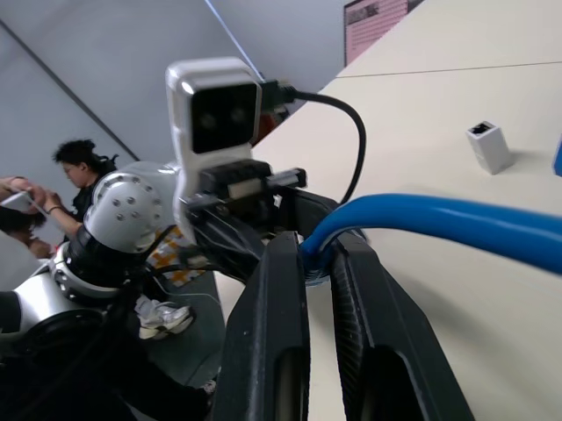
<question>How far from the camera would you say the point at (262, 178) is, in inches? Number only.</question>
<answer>7.5</answer>
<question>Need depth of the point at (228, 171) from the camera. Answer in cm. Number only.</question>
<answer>18.7</answer>
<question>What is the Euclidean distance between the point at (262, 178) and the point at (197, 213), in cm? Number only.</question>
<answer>4.0</answer>
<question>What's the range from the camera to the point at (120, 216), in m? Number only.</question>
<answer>0.257</answer>
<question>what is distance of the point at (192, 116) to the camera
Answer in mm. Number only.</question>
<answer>178</answer>
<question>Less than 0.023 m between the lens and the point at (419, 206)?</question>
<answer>No.</answer>
